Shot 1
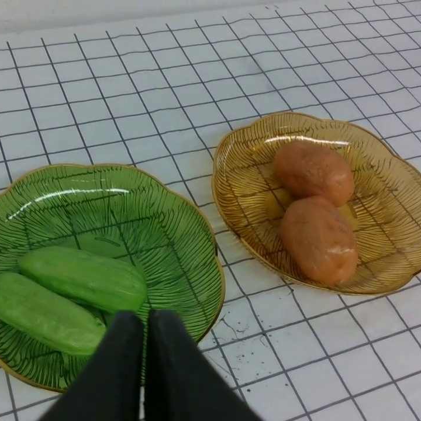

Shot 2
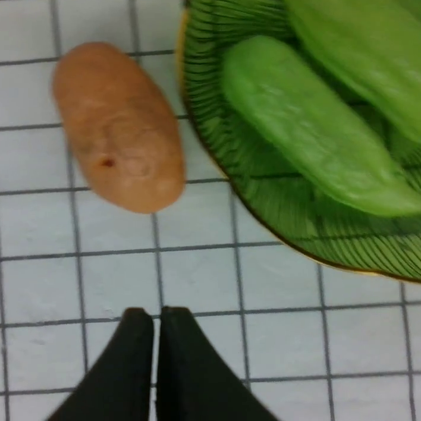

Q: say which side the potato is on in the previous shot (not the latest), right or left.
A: Right.
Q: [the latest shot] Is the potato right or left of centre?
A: Left.
